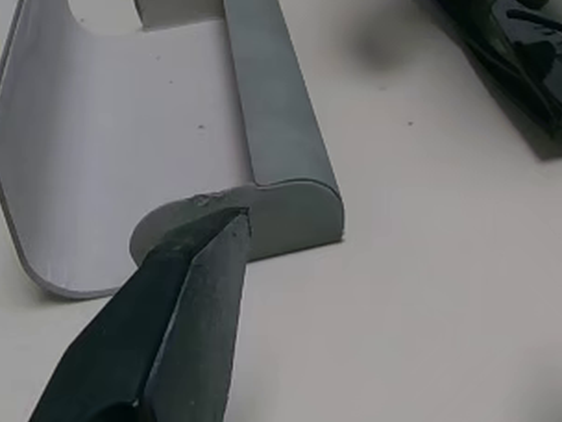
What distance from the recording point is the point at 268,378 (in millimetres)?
178

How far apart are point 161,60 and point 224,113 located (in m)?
0.051

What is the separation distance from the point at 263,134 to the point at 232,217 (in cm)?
9.3

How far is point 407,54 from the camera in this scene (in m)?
0.278

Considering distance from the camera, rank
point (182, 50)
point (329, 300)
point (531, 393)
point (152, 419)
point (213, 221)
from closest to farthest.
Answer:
point (152, 419)
point (213, 221)
point (531, 393)
point (329, 300)
point (182, 50)

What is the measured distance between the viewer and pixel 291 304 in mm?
195

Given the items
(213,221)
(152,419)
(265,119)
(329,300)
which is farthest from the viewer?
(265,119)

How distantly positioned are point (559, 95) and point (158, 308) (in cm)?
16.4

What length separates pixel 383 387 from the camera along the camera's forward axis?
170mm

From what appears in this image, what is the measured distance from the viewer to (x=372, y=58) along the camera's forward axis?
28.1 centimetres

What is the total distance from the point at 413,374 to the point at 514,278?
40 millimetres

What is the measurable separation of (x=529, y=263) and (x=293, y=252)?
66mm

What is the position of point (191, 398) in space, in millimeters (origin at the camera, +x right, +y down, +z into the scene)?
(-11, 24, 97)

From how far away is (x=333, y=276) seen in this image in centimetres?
19.9

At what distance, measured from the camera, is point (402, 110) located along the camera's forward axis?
25.1 centimetres

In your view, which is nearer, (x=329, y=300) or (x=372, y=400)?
(x=372, y=400)

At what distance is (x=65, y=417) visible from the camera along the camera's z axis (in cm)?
8.1

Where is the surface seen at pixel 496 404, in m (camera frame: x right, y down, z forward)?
(0.049, 0.044, 0.160)

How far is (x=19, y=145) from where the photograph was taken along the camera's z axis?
208 millimetres

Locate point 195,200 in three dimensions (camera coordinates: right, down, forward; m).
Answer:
(-0.022, -0.003, 0.196)

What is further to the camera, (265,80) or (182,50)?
(182,50)
